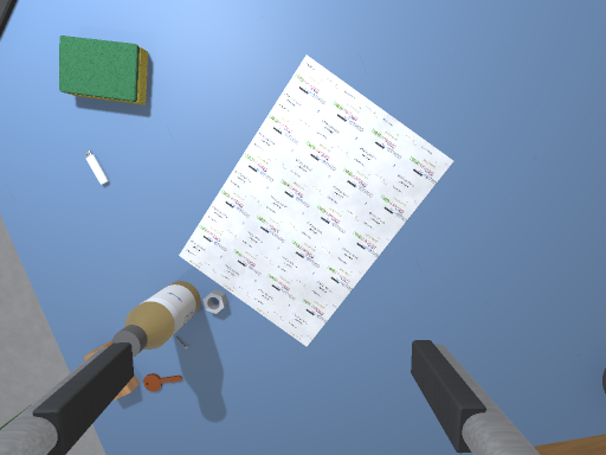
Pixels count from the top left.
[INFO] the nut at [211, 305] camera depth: 17.1 inches
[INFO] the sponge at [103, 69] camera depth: 14.9 inches
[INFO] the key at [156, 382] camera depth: 18.3 inches
